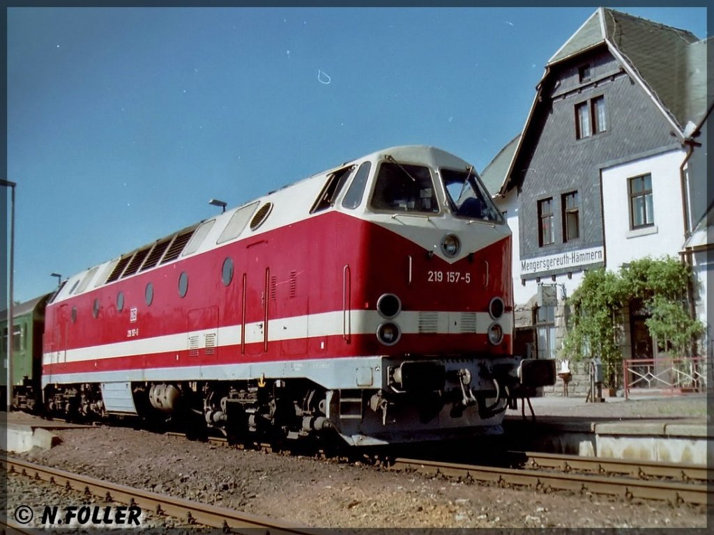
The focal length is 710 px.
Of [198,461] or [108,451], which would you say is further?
[108,451]

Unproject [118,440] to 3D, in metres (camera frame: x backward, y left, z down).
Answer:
(-14.00, 4.70, 3.42)

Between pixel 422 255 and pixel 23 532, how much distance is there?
535 cm

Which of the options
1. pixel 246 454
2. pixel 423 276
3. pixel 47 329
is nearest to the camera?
pixel 423 276

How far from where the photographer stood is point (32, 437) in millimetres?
14781

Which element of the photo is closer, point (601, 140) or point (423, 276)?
point (423, 276)

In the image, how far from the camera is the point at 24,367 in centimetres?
2291

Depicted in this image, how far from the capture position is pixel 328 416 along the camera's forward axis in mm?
8984

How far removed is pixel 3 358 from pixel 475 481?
877 inches

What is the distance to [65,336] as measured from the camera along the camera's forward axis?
19391mm

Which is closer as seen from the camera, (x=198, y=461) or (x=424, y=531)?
(x=424, y=531)

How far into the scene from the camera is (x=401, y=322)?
29.1 ft

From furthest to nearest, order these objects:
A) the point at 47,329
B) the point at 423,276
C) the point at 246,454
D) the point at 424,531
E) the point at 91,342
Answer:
the point at 47,329, the point at 91,342, the point at 246,454, the point at 423,276, the point at 424,531

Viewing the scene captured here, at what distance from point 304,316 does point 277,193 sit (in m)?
2.48

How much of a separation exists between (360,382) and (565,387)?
13.4 m

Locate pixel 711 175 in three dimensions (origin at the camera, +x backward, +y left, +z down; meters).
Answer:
(-19.11, -9.56, -2.47)

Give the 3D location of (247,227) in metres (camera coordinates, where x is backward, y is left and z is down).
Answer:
(-11.35, 1.76, -0.64)

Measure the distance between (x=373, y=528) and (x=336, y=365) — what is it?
279 cm

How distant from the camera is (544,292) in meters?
22.5

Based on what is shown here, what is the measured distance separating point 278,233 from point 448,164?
2.64 meters

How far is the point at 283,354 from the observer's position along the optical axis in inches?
390

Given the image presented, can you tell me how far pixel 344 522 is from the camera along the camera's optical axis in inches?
261

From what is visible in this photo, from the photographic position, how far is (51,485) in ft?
32.1
